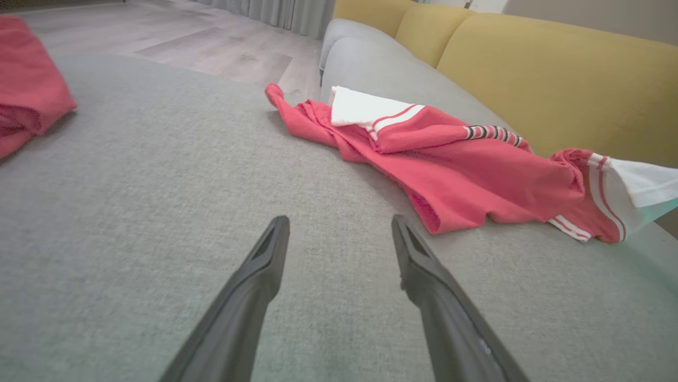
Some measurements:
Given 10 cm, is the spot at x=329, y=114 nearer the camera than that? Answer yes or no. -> no
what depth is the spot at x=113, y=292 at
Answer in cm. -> About 11.5 cm from the camera.
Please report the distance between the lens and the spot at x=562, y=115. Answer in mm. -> I'd estimate 698 mm.
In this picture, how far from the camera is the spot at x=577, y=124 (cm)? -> Somewhere near 65.5 cm.
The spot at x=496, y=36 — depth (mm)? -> That's 1050 mm.
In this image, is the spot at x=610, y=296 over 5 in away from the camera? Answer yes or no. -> yes
